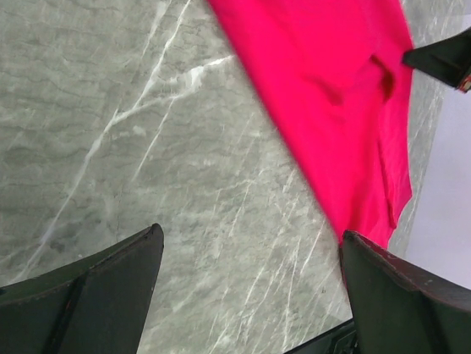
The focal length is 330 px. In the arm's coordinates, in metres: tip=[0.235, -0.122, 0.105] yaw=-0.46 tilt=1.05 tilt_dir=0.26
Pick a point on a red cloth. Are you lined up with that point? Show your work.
Red cloth: pixel (320, 52)
Where the gripper would land if lowered straight down: (133, 197)
Error right in the picture ≈ 0.199 m
Error up in the picture ≈ 0.106 m
Picture right, in the arm's axes = (cos(yaw), sin(yaw)) = (cos(-0.46), sin(-0.46)) = (0.896, -0.444)
Picture up, in the arm's axes = (-sin(yaw), cos(yaw)) = (0.444, 0.896)
Move = error right · picture right + error up · picture up = 0.199 · (0.896, -0.444) + 0.106 · (0.444, 0.896) = (0.225, 0.007) m
New position = tip + move = (0.235, -0.122) + (0.225, 0.007) = (0.460, -0.115) m
Distance to move = √(0.225² + 0.007²) = 0.225 m
Lined up (within 0.02 m)? 0.225 ≥ 0.02, so no
